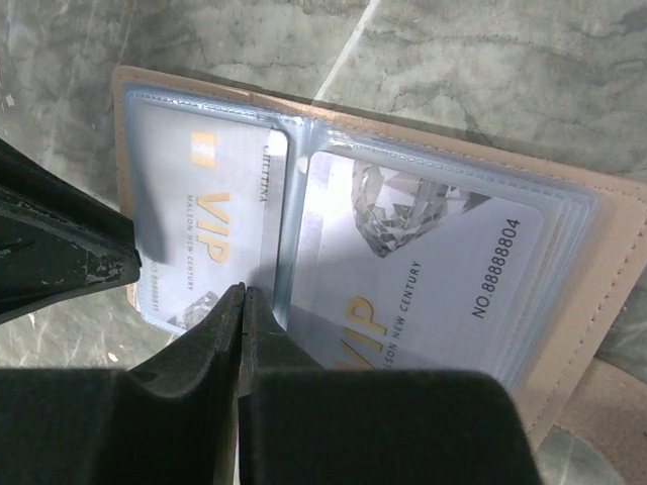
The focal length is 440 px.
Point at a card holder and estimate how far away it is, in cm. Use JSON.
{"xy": [440, 252], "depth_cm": 10.3}
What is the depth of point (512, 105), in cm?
9.4
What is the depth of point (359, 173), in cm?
11.0
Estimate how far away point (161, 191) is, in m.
0.15
